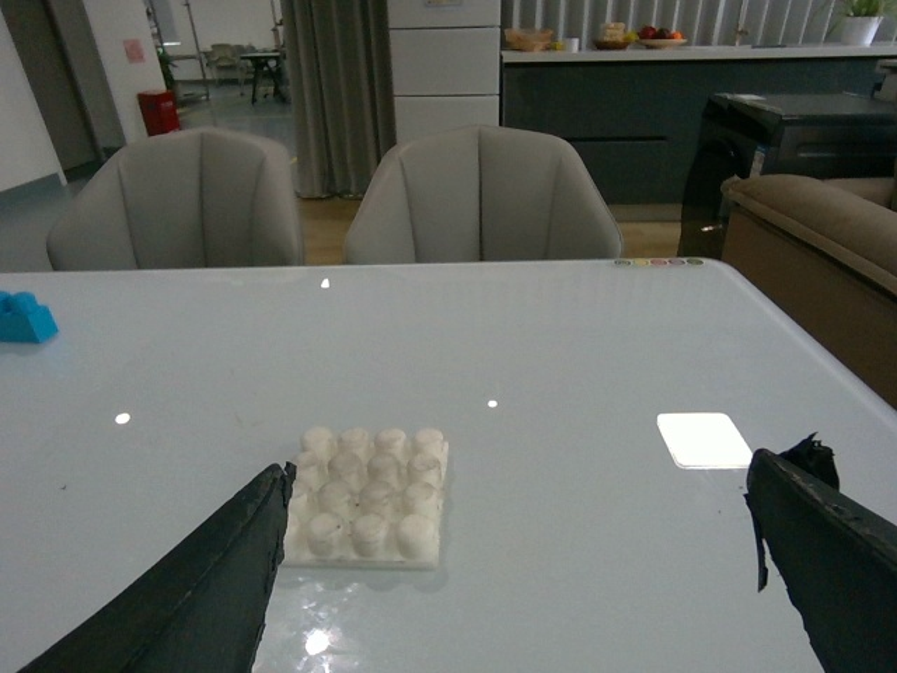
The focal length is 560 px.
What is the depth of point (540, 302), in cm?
77.4
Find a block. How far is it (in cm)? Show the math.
Location: (25, 321)
Edge pixels: (28, 293), (28, 341)
Size in pixels = 341 - 293 = 48 px
Real size ≈ 6.0 cm
Distance = focal length · real size / size in pixels = 560 · 6.0 / 48 = 70.0 cm
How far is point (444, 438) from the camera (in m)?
0.519
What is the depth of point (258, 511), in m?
0.086
